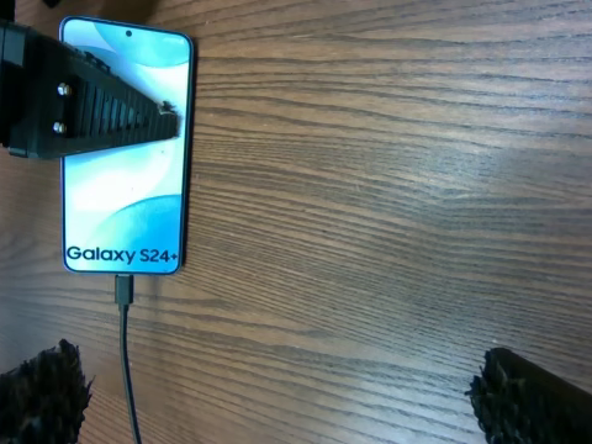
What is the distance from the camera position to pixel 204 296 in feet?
0.908

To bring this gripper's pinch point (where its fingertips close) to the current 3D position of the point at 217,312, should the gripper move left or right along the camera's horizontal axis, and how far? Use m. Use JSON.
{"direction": "left", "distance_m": 0.052}

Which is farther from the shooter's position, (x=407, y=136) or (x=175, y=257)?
(x=175, y=257)

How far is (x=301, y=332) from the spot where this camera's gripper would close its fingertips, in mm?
151

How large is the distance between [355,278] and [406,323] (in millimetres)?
35

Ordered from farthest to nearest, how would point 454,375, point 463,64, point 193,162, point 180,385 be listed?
point 180,385 > point 193,162 > point 454,375 > point 463,64

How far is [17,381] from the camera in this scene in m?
0.071

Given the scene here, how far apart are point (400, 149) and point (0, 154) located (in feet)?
1.277

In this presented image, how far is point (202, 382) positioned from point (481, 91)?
0.256 metres

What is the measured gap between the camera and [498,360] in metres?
0.090

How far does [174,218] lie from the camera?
0.268 metres

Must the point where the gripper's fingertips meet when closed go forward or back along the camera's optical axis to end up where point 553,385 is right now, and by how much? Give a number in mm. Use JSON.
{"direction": "back", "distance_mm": 21}

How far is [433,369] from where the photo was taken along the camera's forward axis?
20.7 centimetres

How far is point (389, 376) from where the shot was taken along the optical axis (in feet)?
0.719

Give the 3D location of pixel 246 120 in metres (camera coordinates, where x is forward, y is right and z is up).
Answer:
(0.240, -0.030, 0.061)

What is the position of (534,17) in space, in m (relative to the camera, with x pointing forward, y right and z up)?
(0.166, 0.099, 0.085)

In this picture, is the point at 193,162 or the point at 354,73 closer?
the point at 354,73

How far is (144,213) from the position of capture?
0.867 feet

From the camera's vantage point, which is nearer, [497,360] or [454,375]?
[497,360]

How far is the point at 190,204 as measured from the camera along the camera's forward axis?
27.2cm

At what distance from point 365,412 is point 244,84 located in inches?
8.02

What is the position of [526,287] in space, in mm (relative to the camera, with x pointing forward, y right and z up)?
(181, 104, -30)

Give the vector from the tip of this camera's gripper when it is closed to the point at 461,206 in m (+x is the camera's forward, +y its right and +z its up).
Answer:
(0.095, 0.080, 0.042)

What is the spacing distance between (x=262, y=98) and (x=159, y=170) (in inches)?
3.32

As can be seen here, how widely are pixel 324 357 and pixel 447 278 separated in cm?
8.7

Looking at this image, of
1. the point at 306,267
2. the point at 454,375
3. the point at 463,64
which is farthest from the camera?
the point at 306,267

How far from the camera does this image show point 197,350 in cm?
28.7
